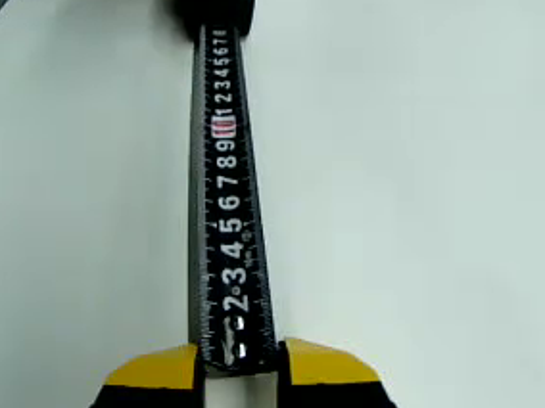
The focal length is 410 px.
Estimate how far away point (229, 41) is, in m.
0.220
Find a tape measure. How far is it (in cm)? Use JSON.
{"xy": [236, 341], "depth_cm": 11.1}
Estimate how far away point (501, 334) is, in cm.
12.6
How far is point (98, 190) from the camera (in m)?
0.172
